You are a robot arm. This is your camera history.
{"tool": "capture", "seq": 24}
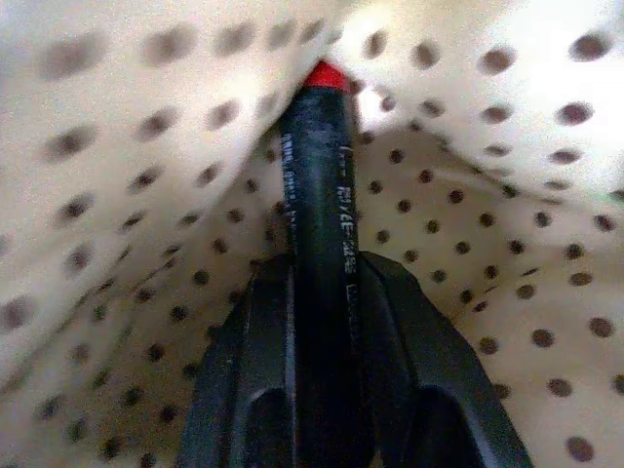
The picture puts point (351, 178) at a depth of 8.9 cm.
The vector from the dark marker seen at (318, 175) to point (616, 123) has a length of 5.6 cm.
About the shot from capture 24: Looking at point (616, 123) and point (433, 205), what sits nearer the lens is point (616, 123).
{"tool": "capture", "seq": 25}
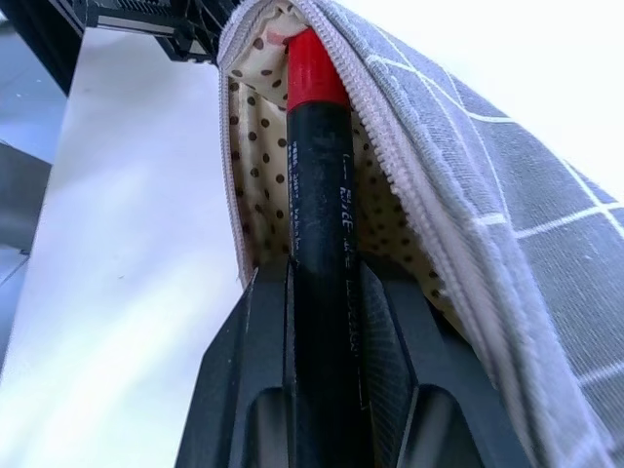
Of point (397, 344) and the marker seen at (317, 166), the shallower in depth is point (397, 344).
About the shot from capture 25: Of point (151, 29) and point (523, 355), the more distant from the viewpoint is point (151, 29).
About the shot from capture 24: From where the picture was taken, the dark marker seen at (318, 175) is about 8.6 cm away.
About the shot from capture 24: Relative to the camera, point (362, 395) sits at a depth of 8.8 cm.
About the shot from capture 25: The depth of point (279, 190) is 12.4 cm.
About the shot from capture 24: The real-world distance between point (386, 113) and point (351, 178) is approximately 2.4 cm.
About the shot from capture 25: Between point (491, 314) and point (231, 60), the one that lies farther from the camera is point (231, 60).
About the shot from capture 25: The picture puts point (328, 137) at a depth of 10.0 cm.
